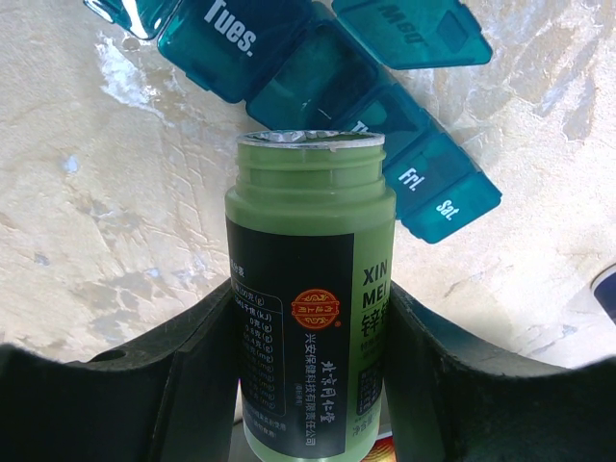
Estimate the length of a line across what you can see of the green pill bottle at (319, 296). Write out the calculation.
Physical size: about 4.4 cm
Opposite edges: (235, 296), (388, 296)
Apparent size = 388 - 235 = 153 px
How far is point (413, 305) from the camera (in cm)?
10.7
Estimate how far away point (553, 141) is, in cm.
17.6
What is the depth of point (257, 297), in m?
0.10
